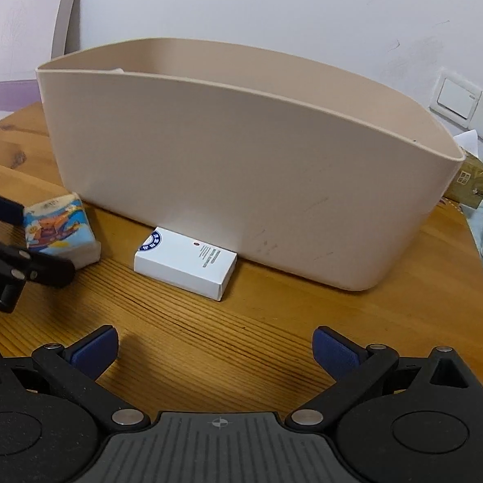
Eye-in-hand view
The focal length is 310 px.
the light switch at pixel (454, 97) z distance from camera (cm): 36
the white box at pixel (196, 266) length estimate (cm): 6
